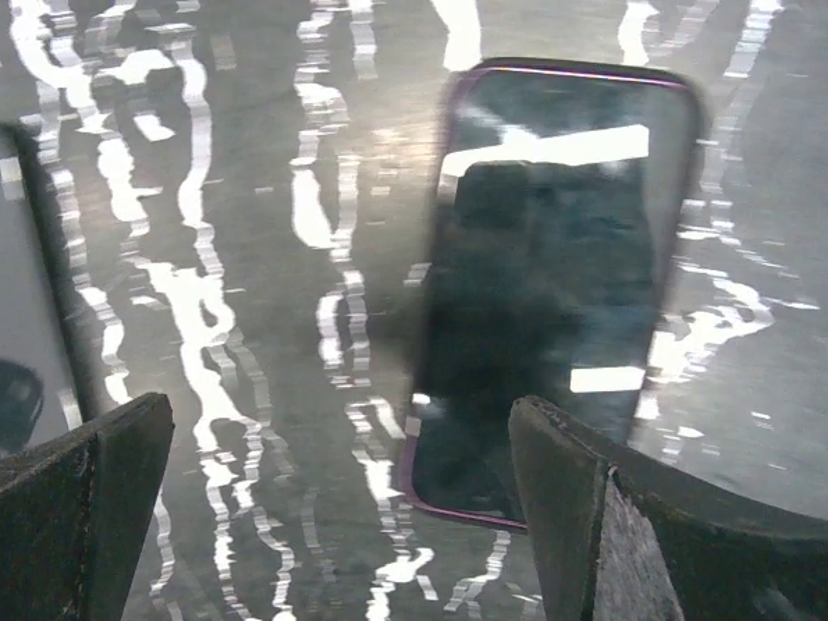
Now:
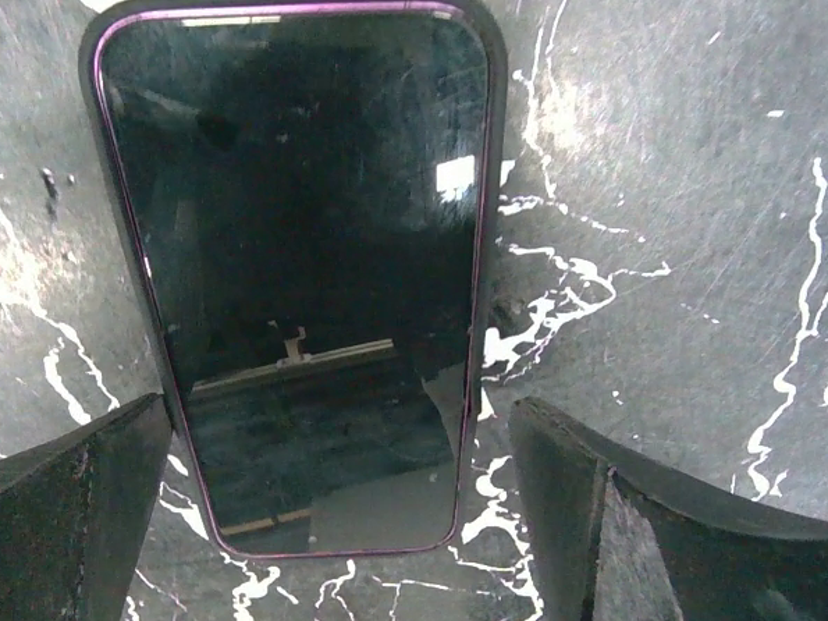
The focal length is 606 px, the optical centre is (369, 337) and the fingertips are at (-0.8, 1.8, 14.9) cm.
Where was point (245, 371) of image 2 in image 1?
[476, 328]
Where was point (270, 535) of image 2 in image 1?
[444, 489]
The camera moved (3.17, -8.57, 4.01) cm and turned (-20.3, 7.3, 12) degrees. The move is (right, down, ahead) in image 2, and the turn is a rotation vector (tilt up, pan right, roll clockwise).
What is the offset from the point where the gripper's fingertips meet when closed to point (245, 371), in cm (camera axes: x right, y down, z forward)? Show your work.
Match in image 1: (476, 328)
Lens distortion: small
Corrected for the turn = (476, 328) rotated by (20.3, -7.3, -12) degrees = (375, 90)
Disparity in y = 90 - 371 = -281 px
Pixels from centre = 90 - 337 = -247 px
Depth = (focal length * move down - pixels from centre * move ahead) / disparity = (606 * (-8.57) - (-247) * 4.01) / (-281) = (-5193.42 - (-990.47)) / (-281) = -4202.95 / (-281) = 15.0 cm
Right of the camera = (x - centre x) * depth / focal length = (245 - 369) * 15.0 / 606 = -3.1 cm
Down from the camera = (y - centre y) * depth / focal length = (371 - 337) * 15.0 / 606 = 0.8 cm
Offset = (right, down, depth) - fingertips = (-3.1, 0.8, 15.0) - (-0.8, 1.8, 14.9) = (-2.3, -1.0, 0.1) cm
Would closing now pinch that exact spot? maybe
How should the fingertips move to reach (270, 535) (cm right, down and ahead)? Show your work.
Match in image 1: (444, 489)
Lens distortion: small
Corrected for the turn = (444, 489) rotated by (20.3, -7.3, -12) degrees = (372, 262)
Disparity in y = 262 - 535 = -273 px
Pixels from centre = 262 - 337 = -75 px
Depth = (focal length * move down - pixels from centre * move ahead) / disparity = (606 * (-8.57) - (-75) * 4.01) / (-273) = (-5193.42 - (-300.75)) / (-273) = -4892.67 / (-273) = 17.9 cm
Right of the camera = (x - centre x) * depth / focal length = (270 - 369) * 17.9 / 606 = -2.9 cm
Down from the camera = (y - centre y) * depth / focal length = (535 - 337) * 17.9 / 606 = 5.8 cm
Offset = (right, down, depth) - fingertips = (-2.9, 5.8, 17.9) - (-0.8, 1.8, 14.9) = (-2.1, 4.0, 3.0) cm
Would closing now pinch that exact spot? no
